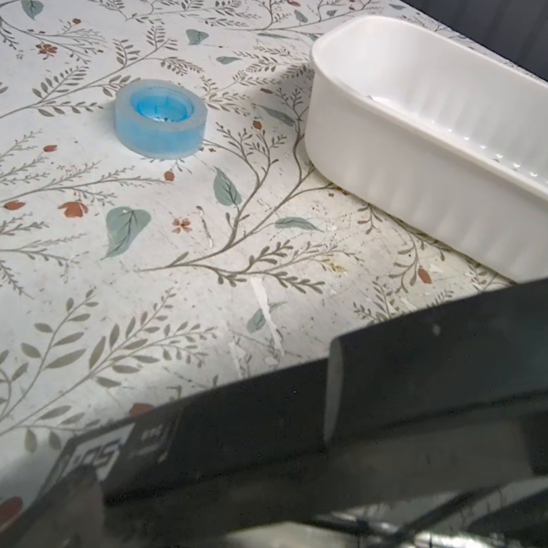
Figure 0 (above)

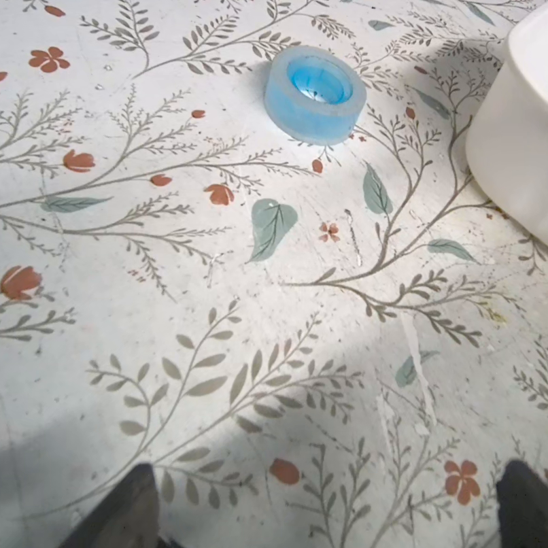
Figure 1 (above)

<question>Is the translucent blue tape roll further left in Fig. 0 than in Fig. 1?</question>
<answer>yes</answer>
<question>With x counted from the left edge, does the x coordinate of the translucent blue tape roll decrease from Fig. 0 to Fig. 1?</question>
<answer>no</answer>
